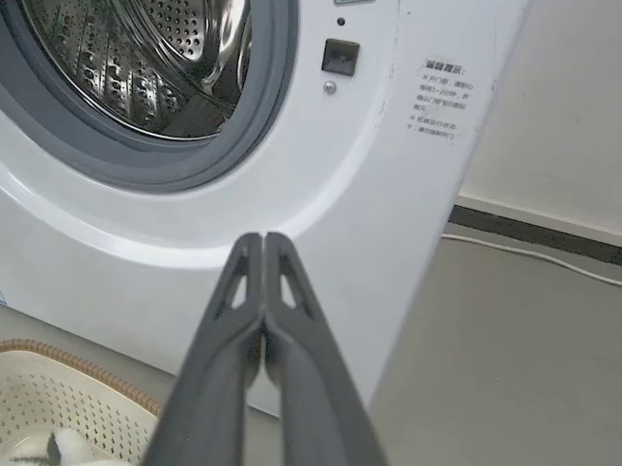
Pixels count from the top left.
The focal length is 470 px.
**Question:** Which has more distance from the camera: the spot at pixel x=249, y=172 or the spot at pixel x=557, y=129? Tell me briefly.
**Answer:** The spot at pixel x=557, y=129 is further.

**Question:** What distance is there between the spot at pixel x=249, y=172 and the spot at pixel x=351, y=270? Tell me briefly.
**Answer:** The distance is about 118 mm.

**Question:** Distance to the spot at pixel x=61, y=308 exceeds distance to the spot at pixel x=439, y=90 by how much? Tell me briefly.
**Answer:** The spot at pixel x=61, y=308 is farther by 305 mm.

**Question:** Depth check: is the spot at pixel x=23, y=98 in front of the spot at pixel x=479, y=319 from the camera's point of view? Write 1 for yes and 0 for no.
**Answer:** 1

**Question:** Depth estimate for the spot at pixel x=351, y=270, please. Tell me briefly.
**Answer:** Approximately 393 mm.

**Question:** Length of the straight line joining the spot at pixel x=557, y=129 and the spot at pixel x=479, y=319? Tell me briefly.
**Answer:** The distance is about 344 mm.

